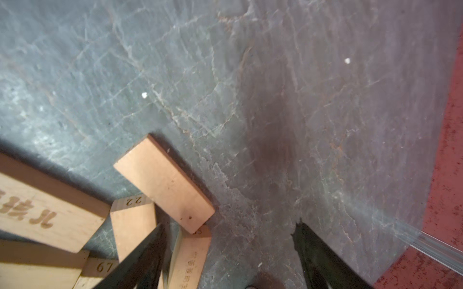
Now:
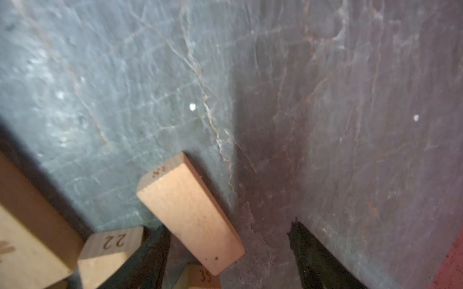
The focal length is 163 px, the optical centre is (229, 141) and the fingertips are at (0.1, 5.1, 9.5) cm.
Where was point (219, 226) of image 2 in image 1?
[186, 188]
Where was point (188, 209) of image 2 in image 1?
[157, 175]
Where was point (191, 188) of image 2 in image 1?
[156, 157]
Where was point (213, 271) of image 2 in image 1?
[189, 229]
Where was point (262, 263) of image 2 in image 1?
[247, 215]
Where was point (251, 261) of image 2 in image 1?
[236, 215]
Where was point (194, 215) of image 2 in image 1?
[163, 180]
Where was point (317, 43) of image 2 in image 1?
[232, 21]
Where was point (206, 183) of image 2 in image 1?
[173, 153]
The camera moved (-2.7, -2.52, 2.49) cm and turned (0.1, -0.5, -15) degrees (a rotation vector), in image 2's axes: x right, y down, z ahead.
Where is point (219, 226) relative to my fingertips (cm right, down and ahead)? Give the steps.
Match in image 1: (186, 188)
Lens distortion: small
Corrected for the turn = (186, 188) rotated by (-0.1, 0.5, 15) degrees = (177, 176)
Shift in y = 176 - 226 = -50 px
Pixels from centre = 176 - 141 = 35 px
Depth = (focal length × move down - pixels from centre × move ahead) / shift = (163 × (-2.52) - 35 × 2.49) / (-50) = (-410.76 - 87.15) / (-50) = -497.91 / (-50) = 10.0 cm
Right of the camera ≈ -0.6 cm
Down from the camera ≈ 4.8 cm
Offset = (right, down, depth) - fingertips = (-0.6, 4.8, 10.0) - (0.1, 5.1, 9.5) = (-0.7, -0.3, 0.5) cm
Between the fingers? yes
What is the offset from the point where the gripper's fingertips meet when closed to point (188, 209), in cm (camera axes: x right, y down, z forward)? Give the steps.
Match in image 1: (157, 175)
Lens distortion: small
Corrected for the turn = (157, 175) rotated by (-0.1, 0.5, 15) degrees = (152, 156)
Shift in y = 156 - 209 = -53 px
Pixels from centre = 156 - 141 = 15 px
Depth = (focal length × move down - pixels from centre × move ahead) / shift = (163 × (-2.52) - 15 × 2.49) / (-53) = (-410.76 - 37.35) / (-53) = -448.11 / (-53) = 8.5 cm
Right of the camera ≈ -2.1 cm
Down from the camera ≈ 3.3 cm
Offset = (right, down, depth) - fingertips = (-2.1, 3.3, 8.5) - (0.1, 5.1, 9.5) = (-2.2, -1.8, -1.0) cm
Between the fingers? no
